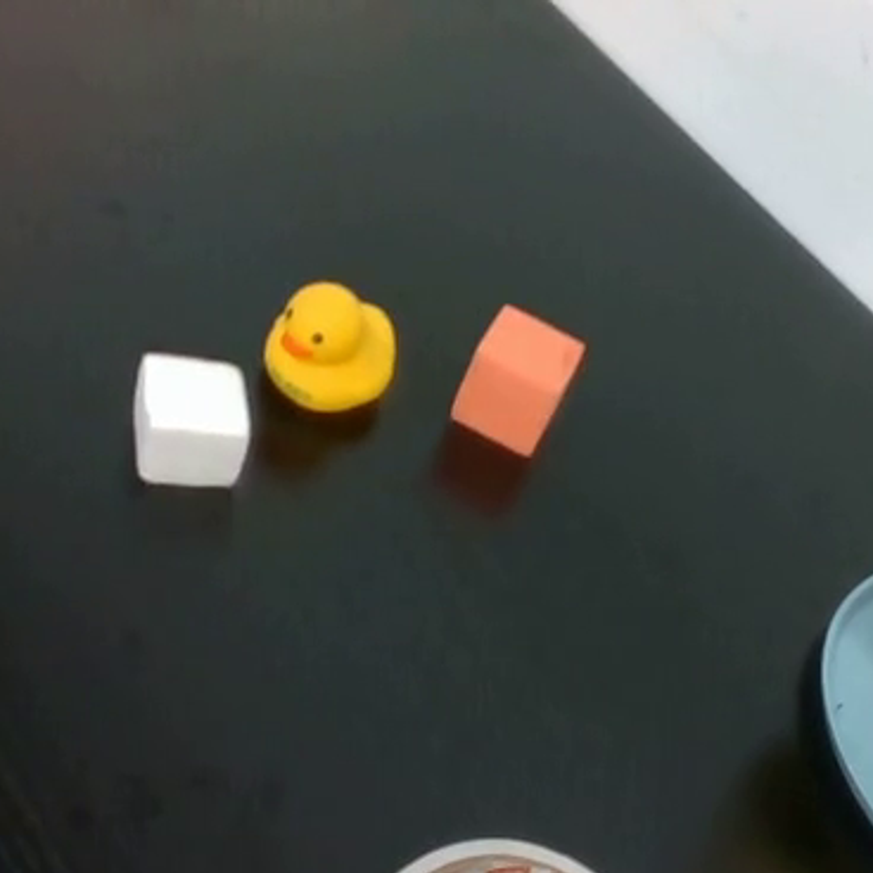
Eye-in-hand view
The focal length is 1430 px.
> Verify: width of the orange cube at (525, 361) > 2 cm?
Yes.
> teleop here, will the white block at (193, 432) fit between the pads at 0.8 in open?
No.
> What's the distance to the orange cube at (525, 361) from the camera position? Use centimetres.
About 51.0 cm.
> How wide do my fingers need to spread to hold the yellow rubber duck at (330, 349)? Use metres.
About 0.044 m.
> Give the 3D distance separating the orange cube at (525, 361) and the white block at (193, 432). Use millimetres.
About 123 mm.
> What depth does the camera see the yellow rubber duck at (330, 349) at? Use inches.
About 19.5 in.
